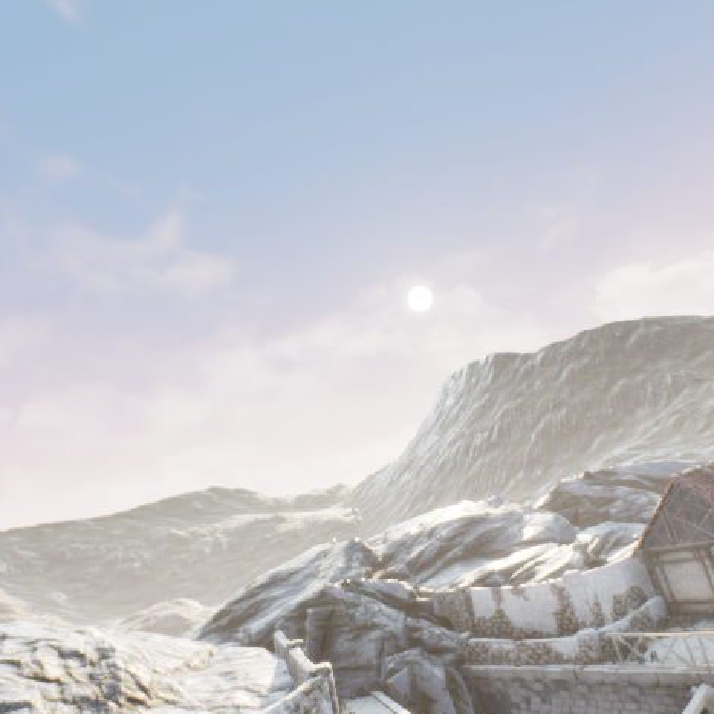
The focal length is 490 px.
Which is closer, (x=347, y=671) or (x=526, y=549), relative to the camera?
(x=347, y=671)

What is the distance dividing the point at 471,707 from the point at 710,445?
6718 cm

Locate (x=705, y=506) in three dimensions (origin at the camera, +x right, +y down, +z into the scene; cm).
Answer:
(1537, 666, 2042)

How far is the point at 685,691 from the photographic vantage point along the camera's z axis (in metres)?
15.9

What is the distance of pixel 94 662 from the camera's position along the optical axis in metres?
19.5

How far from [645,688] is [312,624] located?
14917mm

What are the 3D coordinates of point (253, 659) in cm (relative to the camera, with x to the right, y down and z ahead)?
(-471, 1419, 2308)

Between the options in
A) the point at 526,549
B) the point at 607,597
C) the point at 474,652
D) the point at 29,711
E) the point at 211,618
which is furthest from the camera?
the point at 211,618

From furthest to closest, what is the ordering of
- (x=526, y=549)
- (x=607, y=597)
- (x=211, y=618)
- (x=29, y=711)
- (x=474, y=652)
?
(x=211, y=618) → (x=526, y=549) → (x=474, y=652) → (x=607, y=597) → (x=29, y=711)

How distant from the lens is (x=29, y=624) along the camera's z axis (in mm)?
25672

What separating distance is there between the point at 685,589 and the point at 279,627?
20116 mm

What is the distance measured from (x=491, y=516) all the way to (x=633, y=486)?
12875 mm

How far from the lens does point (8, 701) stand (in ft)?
52.3

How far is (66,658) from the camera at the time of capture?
19.3 m

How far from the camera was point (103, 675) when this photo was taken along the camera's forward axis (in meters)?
18.6

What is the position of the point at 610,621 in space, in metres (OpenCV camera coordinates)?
(10.92, 11.38, 20.12)

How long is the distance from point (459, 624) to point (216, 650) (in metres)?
13.1

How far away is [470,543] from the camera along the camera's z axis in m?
34.5

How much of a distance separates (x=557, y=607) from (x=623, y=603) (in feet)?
10.4

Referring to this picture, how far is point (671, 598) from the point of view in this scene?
2135 centimetres

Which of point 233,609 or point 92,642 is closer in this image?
point 92,642

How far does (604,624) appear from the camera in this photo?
19867 millimetres

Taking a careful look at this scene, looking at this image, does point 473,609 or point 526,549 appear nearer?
point 473,609
